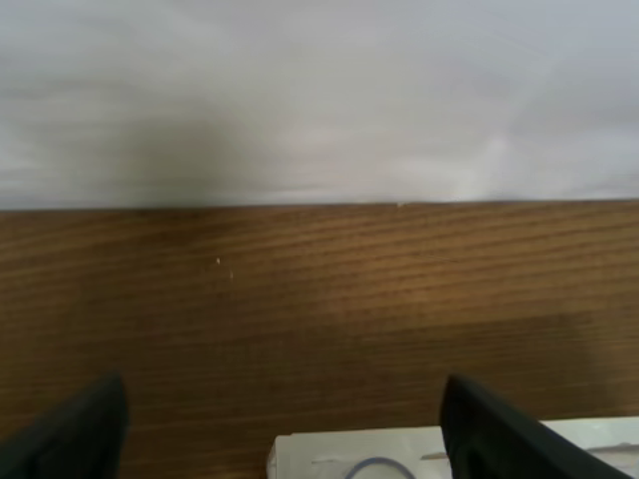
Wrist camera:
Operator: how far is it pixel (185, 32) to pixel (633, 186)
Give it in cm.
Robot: It's about 28.6 centimeters.
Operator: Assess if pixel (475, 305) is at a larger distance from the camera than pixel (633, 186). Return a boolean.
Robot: false
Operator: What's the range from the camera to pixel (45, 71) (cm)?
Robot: It's about 16.7 centimeters away.
